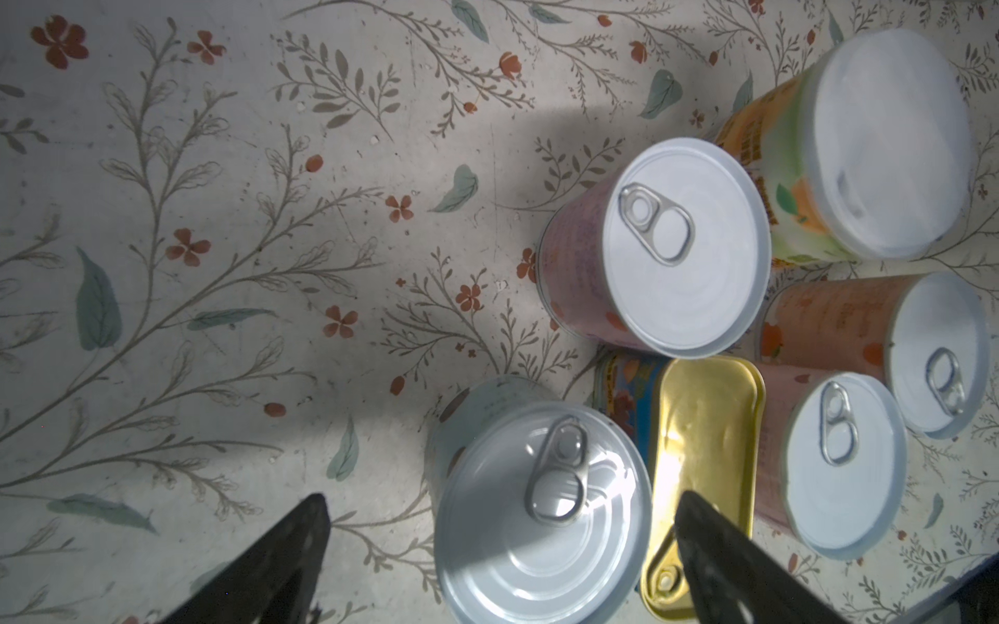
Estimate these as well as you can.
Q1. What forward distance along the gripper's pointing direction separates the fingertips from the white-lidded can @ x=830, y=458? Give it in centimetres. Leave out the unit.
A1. 4

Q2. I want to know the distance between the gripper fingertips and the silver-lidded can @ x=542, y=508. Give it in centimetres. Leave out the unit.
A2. 3

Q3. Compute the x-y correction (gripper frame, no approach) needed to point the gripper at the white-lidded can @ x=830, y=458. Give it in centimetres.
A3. 14 to the right; 3 down

